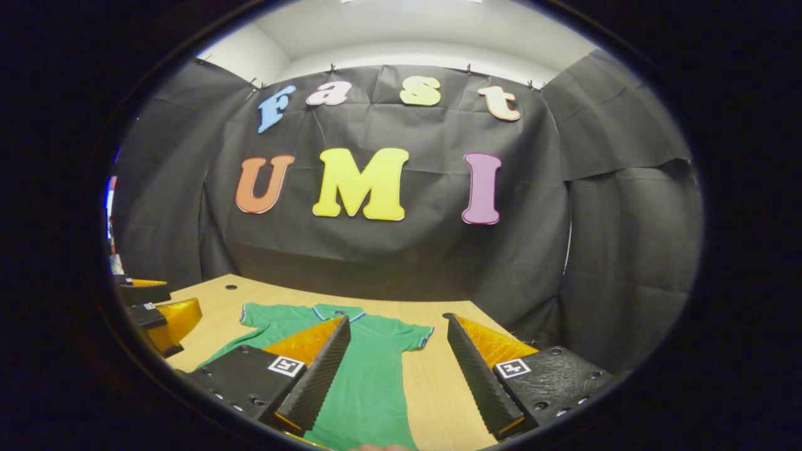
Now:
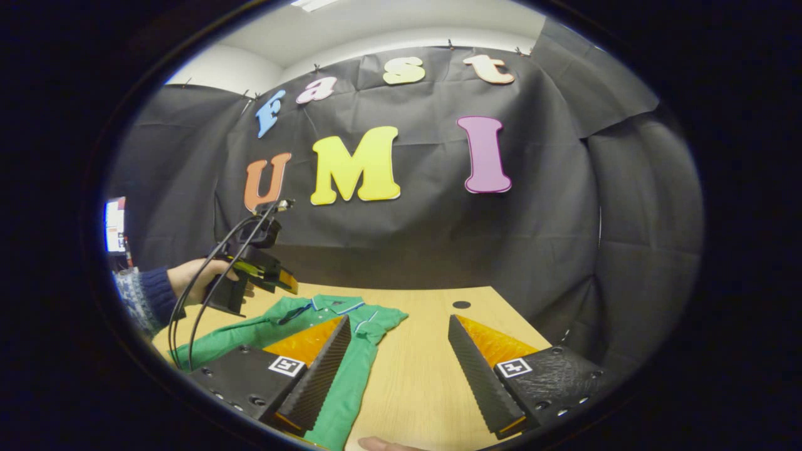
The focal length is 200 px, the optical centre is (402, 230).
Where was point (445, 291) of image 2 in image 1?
[433, 303]
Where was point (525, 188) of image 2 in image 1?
[509, 221]
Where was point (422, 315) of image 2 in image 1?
[419, 324]
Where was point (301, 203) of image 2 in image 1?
[301, 212]
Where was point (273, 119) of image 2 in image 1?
[278, 115]
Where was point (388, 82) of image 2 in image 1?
[403, 101]
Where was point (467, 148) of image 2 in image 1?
[469, 182]
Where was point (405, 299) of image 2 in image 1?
[399, 310]
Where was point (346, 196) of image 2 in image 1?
[350, 212]
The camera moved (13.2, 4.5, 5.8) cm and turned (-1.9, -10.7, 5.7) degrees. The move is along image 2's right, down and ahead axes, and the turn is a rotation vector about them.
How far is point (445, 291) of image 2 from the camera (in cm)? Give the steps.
Same point in image 1: (433, 303)
Lens distortion: too large to triangulate
Depth by eye ≈ 62.7 cm
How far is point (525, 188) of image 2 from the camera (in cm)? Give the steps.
Same point in image 1: (509, 221)
Lens distortion: too large to triangulate
Depth by eye ≈ 53.4 cm
